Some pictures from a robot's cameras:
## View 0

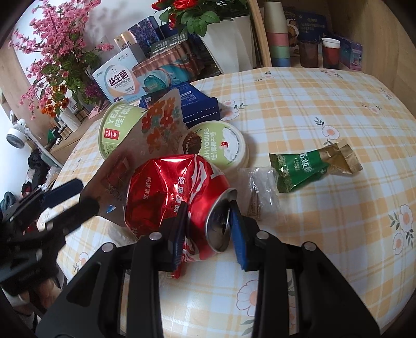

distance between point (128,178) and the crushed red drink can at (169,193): 1.7 inches
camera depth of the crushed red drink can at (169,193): 5.5 inches
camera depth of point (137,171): 5.5 inches
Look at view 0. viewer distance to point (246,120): 9.9 inches
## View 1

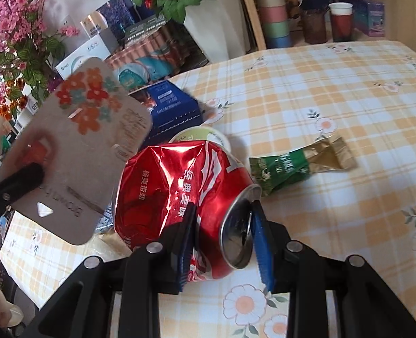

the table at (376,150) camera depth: 7.4 inches
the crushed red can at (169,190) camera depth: 5.6 inches
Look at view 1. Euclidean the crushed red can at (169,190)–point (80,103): 4.8 inches
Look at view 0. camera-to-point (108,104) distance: 32.6 inches
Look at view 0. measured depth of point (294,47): 16.4 inches
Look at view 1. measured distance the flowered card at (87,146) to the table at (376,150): 12.2 inches
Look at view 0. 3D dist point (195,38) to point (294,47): 15.0 inches
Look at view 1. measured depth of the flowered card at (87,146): 6.7 inches
